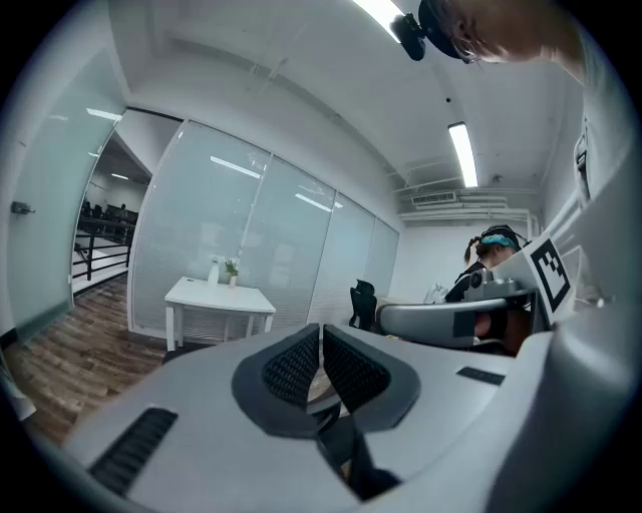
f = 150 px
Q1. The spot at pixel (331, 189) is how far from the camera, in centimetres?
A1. 215.8 centimetres

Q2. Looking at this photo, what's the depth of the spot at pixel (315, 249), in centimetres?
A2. 208.3 centimetres

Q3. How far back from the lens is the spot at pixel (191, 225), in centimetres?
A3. 118.9 centimetres

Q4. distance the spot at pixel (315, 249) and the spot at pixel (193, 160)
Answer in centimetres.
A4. 178.9 centimetres

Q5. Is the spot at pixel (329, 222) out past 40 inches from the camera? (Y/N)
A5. Y

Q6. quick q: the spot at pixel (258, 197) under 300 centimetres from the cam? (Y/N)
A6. Y

